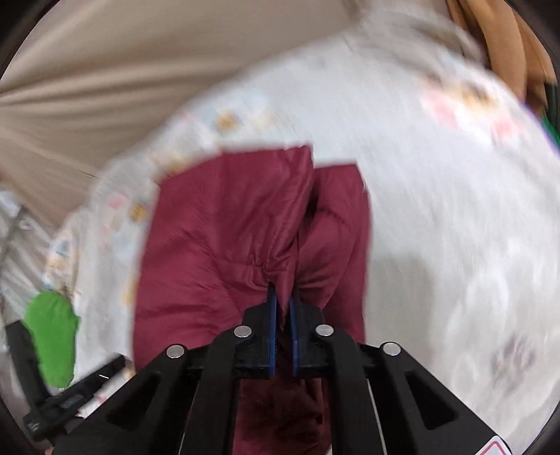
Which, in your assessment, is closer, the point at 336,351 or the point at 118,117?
the point at 336,351

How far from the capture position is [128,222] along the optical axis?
19.71 inches

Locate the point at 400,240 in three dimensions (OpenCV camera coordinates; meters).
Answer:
(0.130, 0.008, 0.209)

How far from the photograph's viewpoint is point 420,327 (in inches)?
6.38

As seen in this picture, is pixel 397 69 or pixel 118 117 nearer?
pixel 397 69

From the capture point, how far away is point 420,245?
196 millimetres

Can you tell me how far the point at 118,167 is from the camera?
0.569m

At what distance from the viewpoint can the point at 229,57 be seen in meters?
0.384

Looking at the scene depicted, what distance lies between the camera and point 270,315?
0.296 feet

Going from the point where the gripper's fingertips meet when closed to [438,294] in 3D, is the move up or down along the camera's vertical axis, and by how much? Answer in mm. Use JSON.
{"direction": "down", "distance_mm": 25}

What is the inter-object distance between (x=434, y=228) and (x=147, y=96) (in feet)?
2.160

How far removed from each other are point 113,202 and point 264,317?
0.736 m

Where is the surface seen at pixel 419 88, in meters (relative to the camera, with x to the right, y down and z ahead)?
(0.243, -0.254, 0.257)

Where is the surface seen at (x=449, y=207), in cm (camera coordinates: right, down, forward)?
(19.5, -3.0, 19.3)

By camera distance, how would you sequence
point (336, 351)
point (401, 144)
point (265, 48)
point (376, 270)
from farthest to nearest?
1. point (265, 48)
2. point (401, 144)
3. point (376, 270)
4. point (336, 351)

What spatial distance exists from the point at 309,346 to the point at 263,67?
0.594 meters

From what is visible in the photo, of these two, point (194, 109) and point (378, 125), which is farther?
point (194, 109)

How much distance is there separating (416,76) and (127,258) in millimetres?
749

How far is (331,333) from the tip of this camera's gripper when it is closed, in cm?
5.8

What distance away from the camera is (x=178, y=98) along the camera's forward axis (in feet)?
1.478

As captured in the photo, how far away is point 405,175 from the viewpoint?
233 millimetres

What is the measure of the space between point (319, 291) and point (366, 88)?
36.6cm

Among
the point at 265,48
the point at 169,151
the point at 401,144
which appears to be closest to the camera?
the point at 401,144

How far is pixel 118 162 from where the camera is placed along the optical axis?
1.869 ft

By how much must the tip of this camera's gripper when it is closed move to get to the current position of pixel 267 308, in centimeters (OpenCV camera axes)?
(-0.7, -0.2, -3.4)

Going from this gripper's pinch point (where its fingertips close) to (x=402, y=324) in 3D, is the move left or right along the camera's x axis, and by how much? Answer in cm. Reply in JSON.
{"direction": "right", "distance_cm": 11.6}

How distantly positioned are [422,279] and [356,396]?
184 mm
